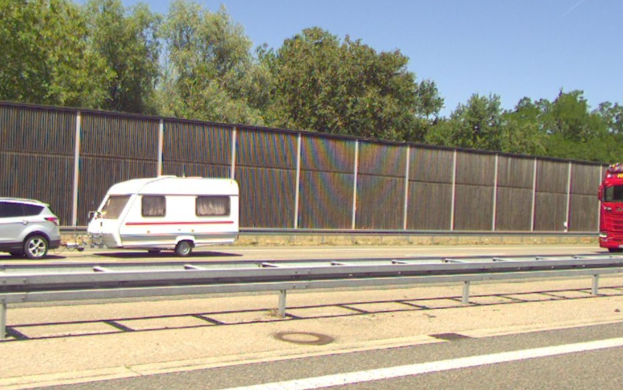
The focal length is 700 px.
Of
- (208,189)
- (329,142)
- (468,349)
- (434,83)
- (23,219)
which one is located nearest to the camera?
(468,349)

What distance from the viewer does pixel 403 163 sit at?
41495mm

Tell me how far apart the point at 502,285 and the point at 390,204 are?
26426mm

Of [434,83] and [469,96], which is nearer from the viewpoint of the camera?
[469,96]

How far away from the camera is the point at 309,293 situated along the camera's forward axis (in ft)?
37.9

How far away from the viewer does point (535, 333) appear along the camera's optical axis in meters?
9.21

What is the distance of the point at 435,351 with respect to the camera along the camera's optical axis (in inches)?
306

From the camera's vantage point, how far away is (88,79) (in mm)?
33888

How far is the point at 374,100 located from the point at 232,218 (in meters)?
18.1

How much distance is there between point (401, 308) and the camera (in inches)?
428

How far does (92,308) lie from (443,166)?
120ft

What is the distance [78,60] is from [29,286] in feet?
92.5

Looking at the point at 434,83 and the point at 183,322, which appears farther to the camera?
the point at 434,83

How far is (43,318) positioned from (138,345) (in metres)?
1.69

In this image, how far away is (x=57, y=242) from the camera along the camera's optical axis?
1920 cm

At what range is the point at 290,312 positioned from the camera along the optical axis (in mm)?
9675

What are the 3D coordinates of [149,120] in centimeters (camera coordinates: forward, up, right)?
(3045, 319, -715)

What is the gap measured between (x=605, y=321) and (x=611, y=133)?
208ft

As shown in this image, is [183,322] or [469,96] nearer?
[183,322]

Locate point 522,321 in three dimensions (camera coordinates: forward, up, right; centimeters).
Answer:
(1035, -168, 283)

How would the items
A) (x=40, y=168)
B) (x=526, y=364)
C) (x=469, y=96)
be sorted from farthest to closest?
(x=469, y=96), (x=40, y=168), (x=526, y=364)

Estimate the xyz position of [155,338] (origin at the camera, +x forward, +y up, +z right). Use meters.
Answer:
(7.37, -1.48, -1.68)

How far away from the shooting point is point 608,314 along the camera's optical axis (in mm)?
11288
